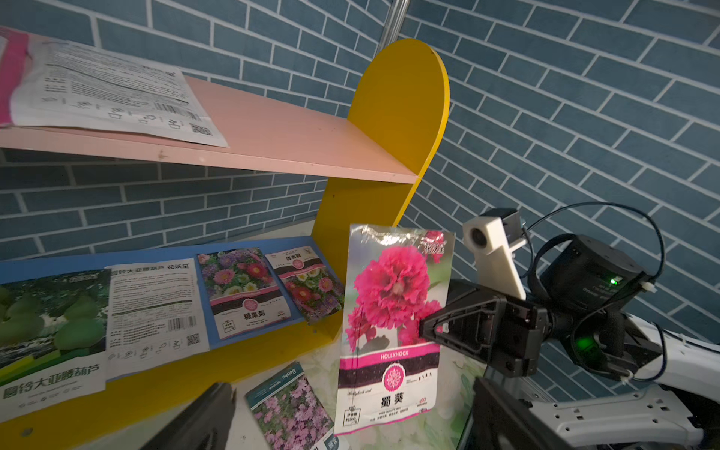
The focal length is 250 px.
Operator: If someone wrongly assumed the flower packet seen at (x=398, y=260) and the mixed-flower packet seen at (x=316, y=289) were equally far from the camera, would they underestimate or overestimate how big the flower packet seen at (x=398, y=260) is compared with the mixed-flower packet seen at (x=316, y=289)?
Robot: overestimate
Operator: If an editor dragged the two together until they overlapped, respecting occlusion by depth, which of the flower packet seen at (x=398, y=260) or the mixed-flower packet seen at (x=316, y=289) would get covered?
Robot: the mixed-flower packet
